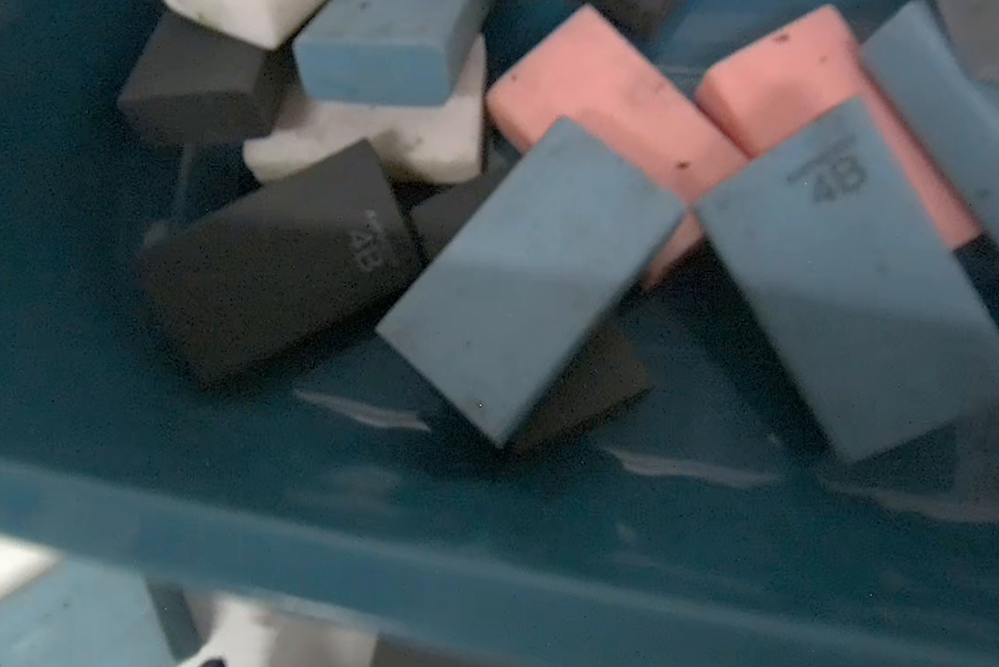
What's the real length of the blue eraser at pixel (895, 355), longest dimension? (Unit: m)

About 0.042 metres.

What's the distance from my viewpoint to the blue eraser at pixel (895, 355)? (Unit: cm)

About 8.4 centimetres.

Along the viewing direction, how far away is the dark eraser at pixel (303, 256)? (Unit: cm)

About 10.1 centimetres.

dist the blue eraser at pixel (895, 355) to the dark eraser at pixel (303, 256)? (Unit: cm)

About 8.9 centimetres.

